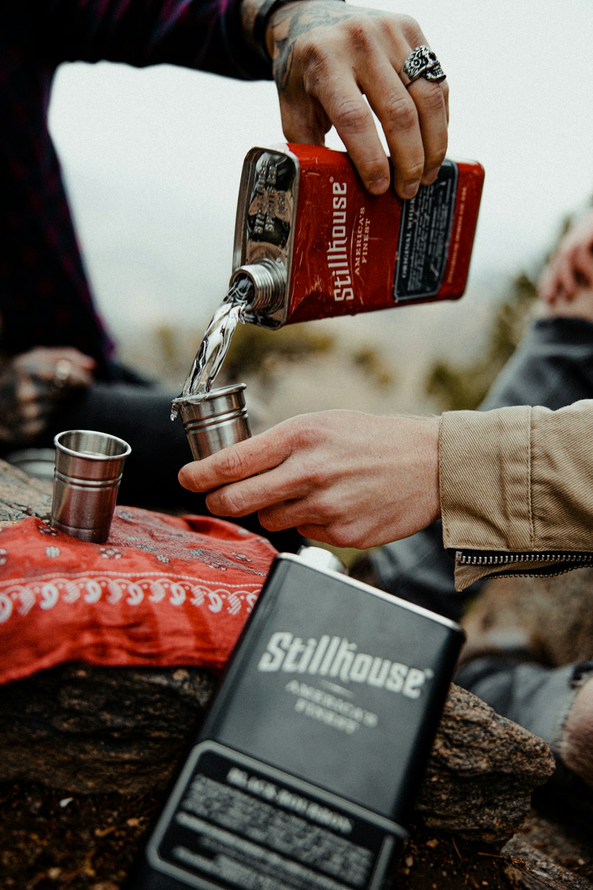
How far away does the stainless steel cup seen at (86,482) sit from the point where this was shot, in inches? about 21.8 in
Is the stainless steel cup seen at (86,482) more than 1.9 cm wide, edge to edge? yes
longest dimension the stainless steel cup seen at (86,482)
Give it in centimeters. about 6.5 cm
